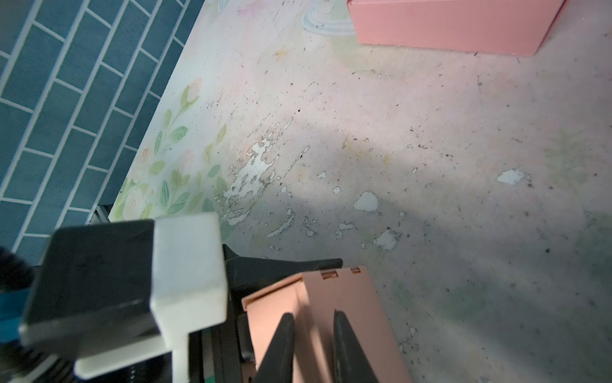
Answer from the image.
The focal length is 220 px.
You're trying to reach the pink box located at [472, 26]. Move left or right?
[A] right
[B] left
A

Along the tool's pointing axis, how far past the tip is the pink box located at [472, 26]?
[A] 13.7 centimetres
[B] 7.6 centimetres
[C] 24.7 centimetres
A

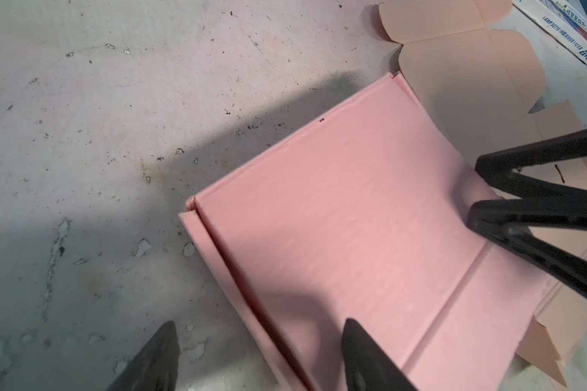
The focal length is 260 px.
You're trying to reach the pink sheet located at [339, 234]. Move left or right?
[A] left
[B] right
B

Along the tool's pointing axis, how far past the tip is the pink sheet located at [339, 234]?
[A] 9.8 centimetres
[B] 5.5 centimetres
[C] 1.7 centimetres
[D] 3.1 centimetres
D

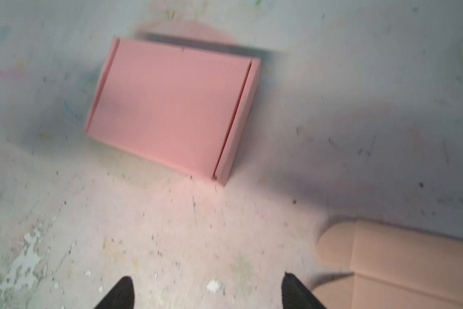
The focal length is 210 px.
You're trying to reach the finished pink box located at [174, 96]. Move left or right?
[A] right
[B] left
B

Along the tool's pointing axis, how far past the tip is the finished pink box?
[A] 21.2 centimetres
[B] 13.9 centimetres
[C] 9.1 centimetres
B

